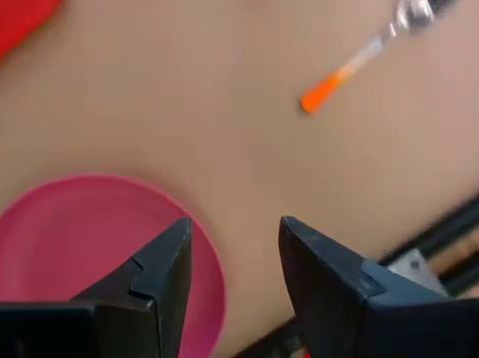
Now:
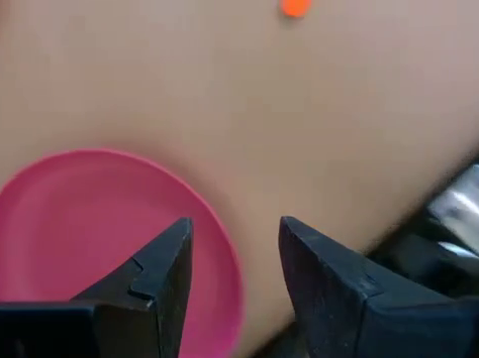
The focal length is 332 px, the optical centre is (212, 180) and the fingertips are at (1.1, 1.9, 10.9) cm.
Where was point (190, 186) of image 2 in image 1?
[184, 207]
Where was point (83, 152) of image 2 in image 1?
[86, 178]
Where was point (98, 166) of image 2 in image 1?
[101, 189]
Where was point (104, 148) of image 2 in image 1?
[106, 174]
